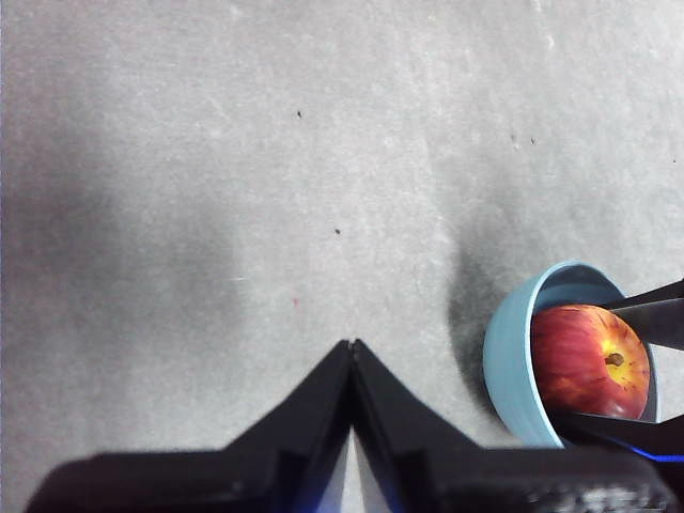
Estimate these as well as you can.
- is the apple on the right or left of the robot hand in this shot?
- right
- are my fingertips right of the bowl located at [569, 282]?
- no
